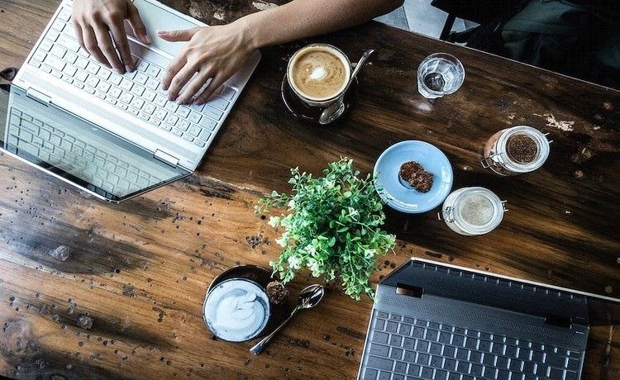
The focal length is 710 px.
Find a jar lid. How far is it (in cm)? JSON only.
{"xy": [477, 211], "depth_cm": 103.2}
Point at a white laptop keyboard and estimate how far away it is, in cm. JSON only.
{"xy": [127, 85], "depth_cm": 103.4}
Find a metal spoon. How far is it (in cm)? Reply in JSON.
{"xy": [302, 304], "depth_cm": 102.2}
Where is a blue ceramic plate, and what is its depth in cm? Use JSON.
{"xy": [403, 188], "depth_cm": 103.0}
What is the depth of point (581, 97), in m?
1.07
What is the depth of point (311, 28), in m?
1.04
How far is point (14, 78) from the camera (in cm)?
102.8
